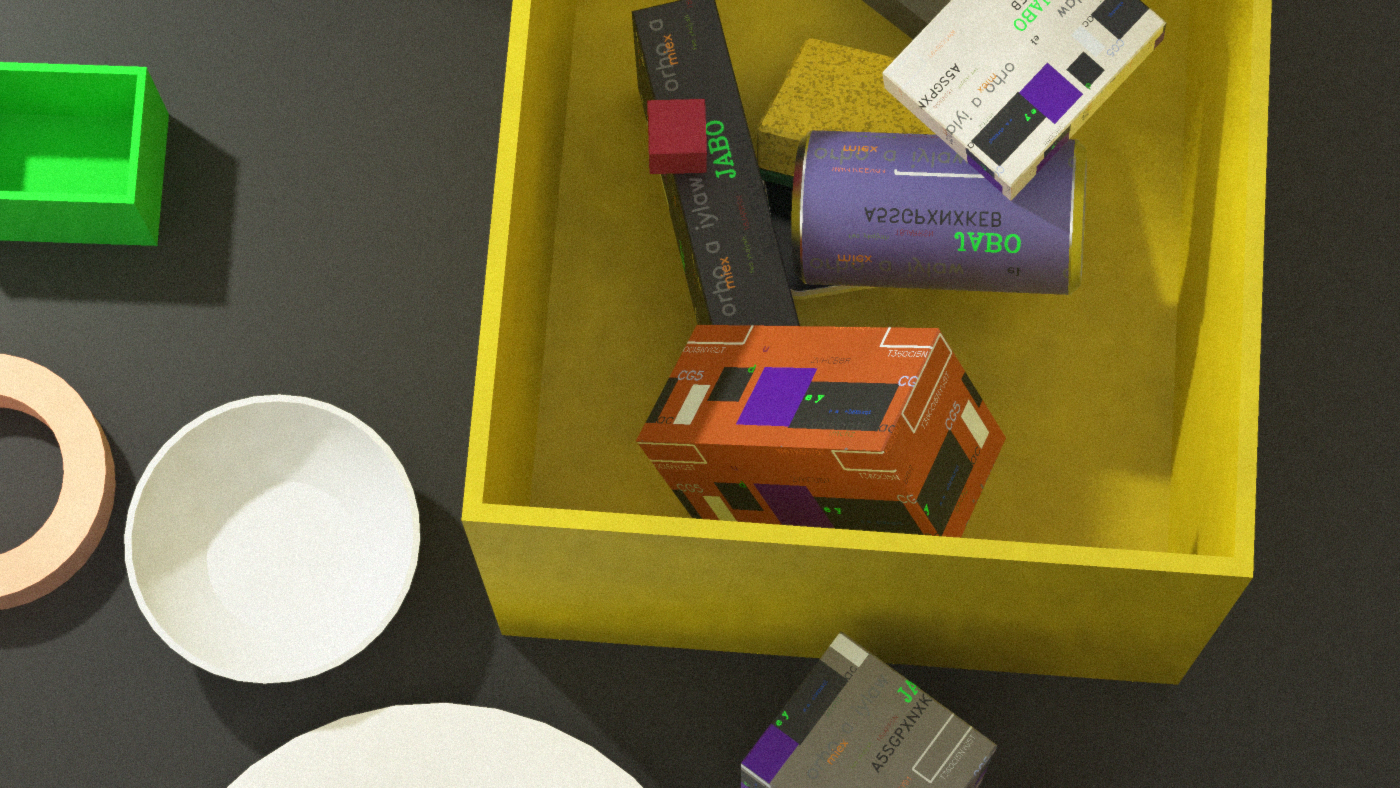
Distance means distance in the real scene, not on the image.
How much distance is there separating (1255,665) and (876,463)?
265 millimetres

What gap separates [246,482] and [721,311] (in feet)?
0.779

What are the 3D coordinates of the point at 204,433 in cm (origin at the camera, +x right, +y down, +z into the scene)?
(-21.9, 1.7, 144.9)

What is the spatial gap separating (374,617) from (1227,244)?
0.404 metres

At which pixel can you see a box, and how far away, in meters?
(731, 185), 1.411 meters

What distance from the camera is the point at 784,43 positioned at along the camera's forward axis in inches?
60.19

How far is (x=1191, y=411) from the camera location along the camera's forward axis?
55.47 inches

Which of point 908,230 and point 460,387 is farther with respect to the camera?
point 460,387

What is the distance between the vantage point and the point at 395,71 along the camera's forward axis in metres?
1.530

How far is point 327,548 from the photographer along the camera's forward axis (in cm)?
146.5

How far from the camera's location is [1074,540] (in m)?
1.463

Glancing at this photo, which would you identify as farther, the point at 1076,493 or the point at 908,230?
the point at 1076,493

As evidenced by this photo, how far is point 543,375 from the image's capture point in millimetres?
1487

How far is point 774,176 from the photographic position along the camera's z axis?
4.832 ft

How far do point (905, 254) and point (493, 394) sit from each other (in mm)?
212

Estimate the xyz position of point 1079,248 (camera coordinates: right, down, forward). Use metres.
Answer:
(0.159, -0.061, 1.371)

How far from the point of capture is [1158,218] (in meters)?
1.503
